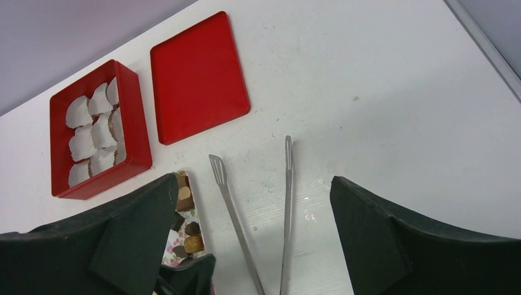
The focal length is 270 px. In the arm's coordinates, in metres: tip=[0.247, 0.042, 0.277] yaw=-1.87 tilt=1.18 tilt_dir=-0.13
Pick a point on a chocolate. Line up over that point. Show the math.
Chocolate: pixel (192, 230)
Going straight down, the gripper lands at: (322, 206)
Gap right in the image ~ -0.210 m
Gap up in the image ~ -0.036 m
Image right, in the arm's axes = (cos(yaw), sin(yaw)) = (cos(-1.87), sin(-1.87)) = (-0.295, -0.956)
Image up, in the arm's axes = (-sin(yaw), cos(yaw)) = (0.956, -0.295)
Move = gap right * image right + gap up * image up = -0.210 * (-0.295, -0.956) + (-0.036) * (0.956, -0.295) = (0.028, 0.211) m
New position = tip + move = (0.247, 0.042) + (0.028, 0.211) = (0.275, 0.253) m
Length of the move = sqrt(0.028**2 + 0.211**2) = 0.213 m
Lined up to begin with (within 0.02 m)? 0.213 >= 0.02, so no
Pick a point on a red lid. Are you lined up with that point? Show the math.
Red lid: pixel (198, 81)
Going straight down, the gripper lands at: (322, 206)
Gap right in the image ~ -0.234 m
Gap up in the image ~ 0.253 m
Image right, in the arm's axes = (cos(yaw), sin(yaw)) = (cos(-1.87), sin(-1.87)) = (-0.295, -0.956)
Image up, in the arm's axes = (-sin(yaw), cos(yaw)) = (0.956, -0.295)
Move = gap right * image right + gap up * image up = -0.234 * (-0.295, -0.956) + 0.253 * (0.956, -0.295) = (0.311, 0.149) m
New position = tip + move = (0.247, 0.042) + (0.311, 0.149) = (0.558, 0.191) m
Length of the move = sqrt(0.311**2 + 0.149**2) = 0.345 m
Lined up (within 0.02 m)? 0.345 >= 0.02, so no
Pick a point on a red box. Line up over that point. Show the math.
Red box: pixel (136, 164)
Going straight down, the gripper lands at: (322, 206)
Gap right in the image ~ -0.333 m
Gap up in the image ~ 0.080 m
Image right, in the arm's axes = (cos(yaw), sin(yaw)) = (cos(-1.87), sin(-1.87)) = (-0.295, -0.956)
Image up, in the arm's axes = (-sin(yaw), cos(yaw)) = (0.956, -0.295)
Move = gap right * image right + gap up * image up = -0.333 * (-0.295, -0.956) + 0.080 * (0.956, -0.295) = (0.175, 0.295) m
New position = tip + move = (0.247, 0.042) + (0.175, 0.295) = (0.422, 0.337) m
Length of the move = sqrt(0.175**2 + 0.295**2) = 0.343 m
Lined up to begin with (within 0.02 m)? 0.343 >= 0.02, so no
